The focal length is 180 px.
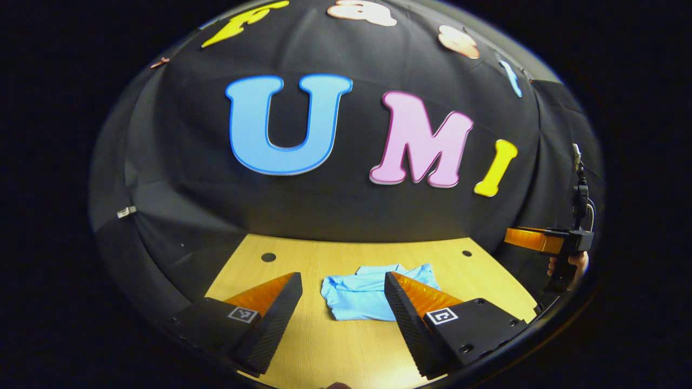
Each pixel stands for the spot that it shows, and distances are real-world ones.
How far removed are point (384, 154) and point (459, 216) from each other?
0.49 meters

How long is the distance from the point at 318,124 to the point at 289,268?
50.5 cm

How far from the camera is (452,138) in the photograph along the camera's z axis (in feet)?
1.49

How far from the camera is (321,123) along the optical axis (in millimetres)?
402

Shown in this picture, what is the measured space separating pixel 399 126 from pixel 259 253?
66.5 cm

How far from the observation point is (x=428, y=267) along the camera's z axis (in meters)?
0.56

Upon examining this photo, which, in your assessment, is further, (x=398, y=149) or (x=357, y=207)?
(x=357, y=207)

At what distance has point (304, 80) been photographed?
0.33 m

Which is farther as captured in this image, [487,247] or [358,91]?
[487,247]

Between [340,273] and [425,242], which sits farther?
[425,242]

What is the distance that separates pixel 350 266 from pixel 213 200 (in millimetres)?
555

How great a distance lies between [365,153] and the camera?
0.47 m

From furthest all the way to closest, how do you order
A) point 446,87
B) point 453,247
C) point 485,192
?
point 453,247, point 485,192, point 446,87

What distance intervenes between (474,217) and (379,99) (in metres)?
0.71

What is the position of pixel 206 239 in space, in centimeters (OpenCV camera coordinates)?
(-57.4, 18.6, 50.7)

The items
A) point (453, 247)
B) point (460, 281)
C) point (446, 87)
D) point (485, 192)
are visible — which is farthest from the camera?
point (453, 247)

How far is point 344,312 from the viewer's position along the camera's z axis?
1.183ft

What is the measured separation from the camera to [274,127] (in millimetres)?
391

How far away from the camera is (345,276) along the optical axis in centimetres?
51.1

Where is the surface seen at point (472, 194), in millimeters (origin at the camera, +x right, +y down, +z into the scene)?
(507, -19, 591)

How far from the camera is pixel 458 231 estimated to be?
0.72 metres

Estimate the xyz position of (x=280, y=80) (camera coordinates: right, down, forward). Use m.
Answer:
(-0.177, -0.342, 0.320)

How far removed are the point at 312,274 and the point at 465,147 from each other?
0.70 meters
